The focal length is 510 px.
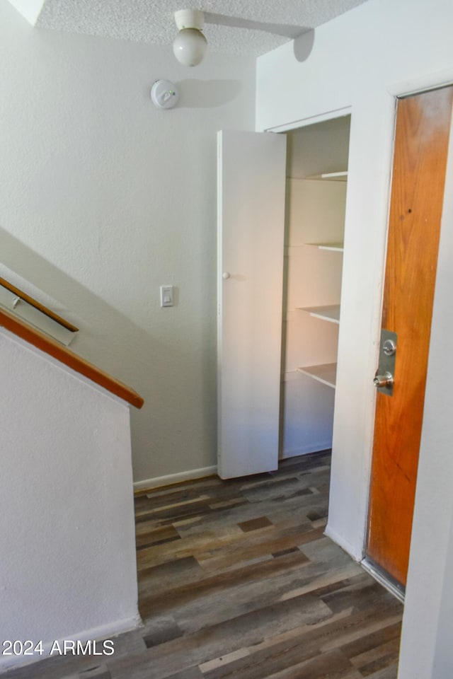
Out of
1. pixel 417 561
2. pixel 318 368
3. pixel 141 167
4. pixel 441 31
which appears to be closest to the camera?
pixel 417 561

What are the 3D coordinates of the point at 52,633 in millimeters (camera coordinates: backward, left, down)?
(-1777, 600, 1016)

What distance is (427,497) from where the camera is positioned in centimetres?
119

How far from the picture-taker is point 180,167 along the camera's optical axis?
8.79ft

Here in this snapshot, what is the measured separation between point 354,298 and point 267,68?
137cm

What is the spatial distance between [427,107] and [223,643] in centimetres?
203

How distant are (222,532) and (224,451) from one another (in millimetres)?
507

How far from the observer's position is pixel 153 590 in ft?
6.97

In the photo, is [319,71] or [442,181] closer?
[442,181]

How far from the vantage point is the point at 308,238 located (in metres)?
3.06

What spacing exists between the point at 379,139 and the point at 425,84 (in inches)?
10.5

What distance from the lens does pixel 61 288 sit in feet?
8.24

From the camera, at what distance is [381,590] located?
2145 mm

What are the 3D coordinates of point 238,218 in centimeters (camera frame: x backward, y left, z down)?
(-267, -6, -63)

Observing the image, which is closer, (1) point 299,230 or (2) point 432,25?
(2) point 432,25

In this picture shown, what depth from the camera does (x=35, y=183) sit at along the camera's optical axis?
7.76 ft

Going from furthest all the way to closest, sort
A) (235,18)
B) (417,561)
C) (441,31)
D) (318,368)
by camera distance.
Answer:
(318,368), (235,18), (441,31), (417,561)

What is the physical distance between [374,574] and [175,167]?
7.08ft

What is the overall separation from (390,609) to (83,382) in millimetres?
1496

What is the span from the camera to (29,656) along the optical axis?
1.77 metres

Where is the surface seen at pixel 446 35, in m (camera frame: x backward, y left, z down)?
(-1.63, -0.70, -0.97)

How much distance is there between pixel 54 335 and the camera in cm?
254

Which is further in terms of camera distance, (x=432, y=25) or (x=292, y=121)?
(x=292, y=121)
